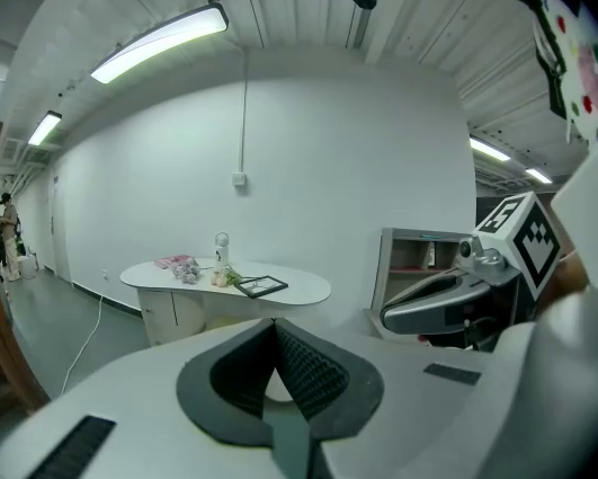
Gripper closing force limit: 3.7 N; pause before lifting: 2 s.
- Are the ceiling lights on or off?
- Switched on
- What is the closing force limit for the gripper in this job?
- The gripper's closing force limit is 3.7 N.
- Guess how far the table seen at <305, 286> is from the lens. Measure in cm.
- Relative to the camera, the table seen at <305, 286> sits at a depth of 78.3 centimeters.
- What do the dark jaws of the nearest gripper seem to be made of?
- Flexible rubber or soft plastic
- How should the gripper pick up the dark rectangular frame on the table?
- Grip it gently by one edge of its border and lift it slowly without twisting it.
